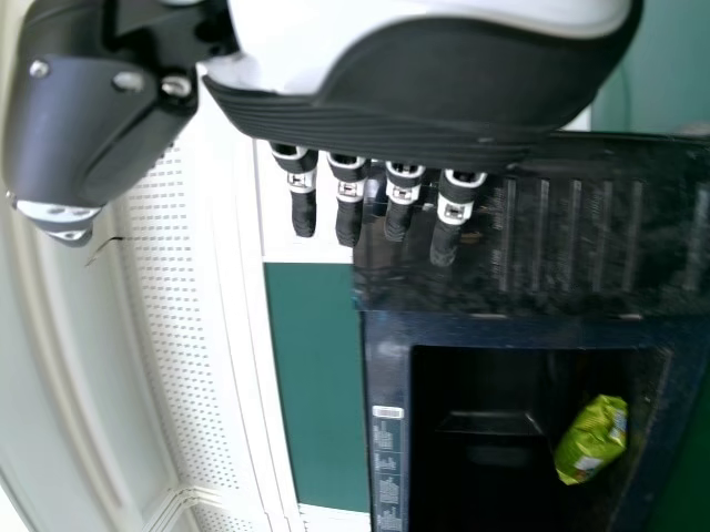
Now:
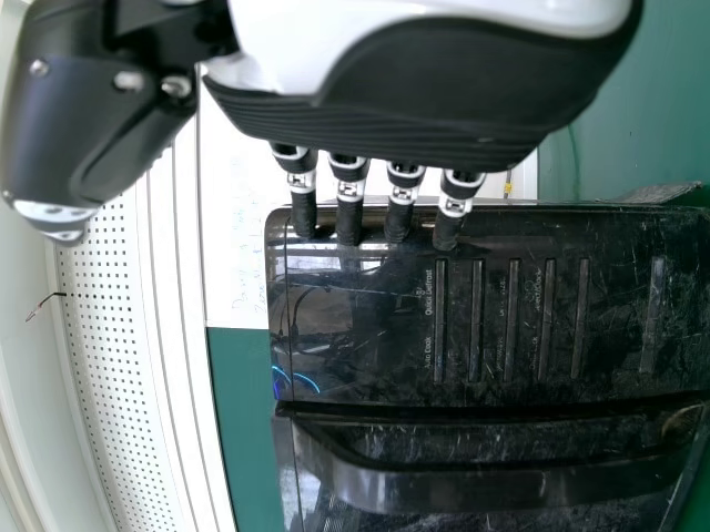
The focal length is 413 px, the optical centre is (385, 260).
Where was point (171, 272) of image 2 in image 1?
[228, 211]
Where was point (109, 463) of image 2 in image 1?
[167, 399]
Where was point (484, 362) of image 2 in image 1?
[545, 273]
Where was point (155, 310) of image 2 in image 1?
[214, 249]
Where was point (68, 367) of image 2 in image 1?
[127, 308]
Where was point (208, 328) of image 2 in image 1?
[265, 263]
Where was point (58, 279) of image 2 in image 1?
[115, 225]
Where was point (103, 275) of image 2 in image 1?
[161, 217]
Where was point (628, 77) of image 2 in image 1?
[674, 20]
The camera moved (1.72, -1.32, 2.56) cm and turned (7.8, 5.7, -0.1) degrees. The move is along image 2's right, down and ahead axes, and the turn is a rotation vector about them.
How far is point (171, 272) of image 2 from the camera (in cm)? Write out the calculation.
Match in image 1: (228, 211)
Lens distortion: too large to triangulate
Estimated depth ≈ 67.5 cm
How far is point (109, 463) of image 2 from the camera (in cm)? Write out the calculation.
Match in image 1: (167, 399)
Lens distortion: too large to triangulate
Estimated depth ≈ 71.6 cm
